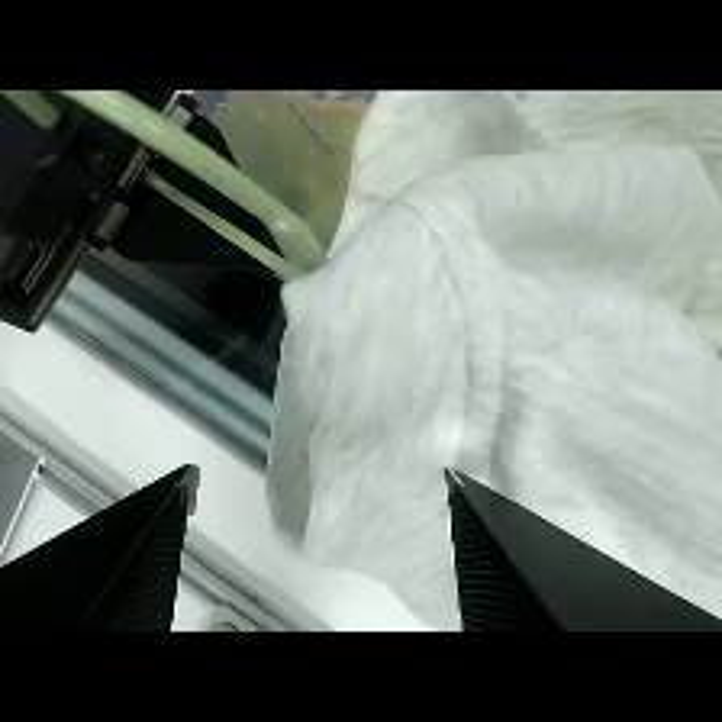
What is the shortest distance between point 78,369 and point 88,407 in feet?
0.094

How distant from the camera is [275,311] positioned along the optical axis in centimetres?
46.2

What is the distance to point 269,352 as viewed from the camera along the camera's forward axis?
470mm

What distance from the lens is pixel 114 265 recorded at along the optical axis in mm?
502

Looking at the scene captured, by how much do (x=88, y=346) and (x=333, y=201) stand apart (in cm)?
21.0

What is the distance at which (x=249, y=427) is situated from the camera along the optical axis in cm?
48.9

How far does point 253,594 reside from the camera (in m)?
0.507

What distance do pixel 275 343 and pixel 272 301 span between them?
0.026 m

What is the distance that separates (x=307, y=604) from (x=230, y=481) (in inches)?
3.83

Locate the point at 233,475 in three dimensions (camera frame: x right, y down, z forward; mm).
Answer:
(-54, 51, 500)

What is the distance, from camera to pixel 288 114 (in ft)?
1.407

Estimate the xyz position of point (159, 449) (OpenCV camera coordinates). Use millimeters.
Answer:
(-108, 35, 518)

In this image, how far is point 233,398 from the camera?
48.8cm

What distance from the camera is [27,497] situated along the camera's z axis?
56.5cm

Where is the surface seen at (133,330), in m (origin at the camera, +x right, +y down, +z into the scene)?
(-0.123, -0.048, 0.506)

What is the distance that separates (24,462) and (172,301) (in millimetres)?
177

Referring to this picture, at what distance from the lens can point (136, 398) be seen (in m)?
0.516

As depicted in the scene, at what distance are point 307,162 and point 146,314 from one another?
6.02 inches
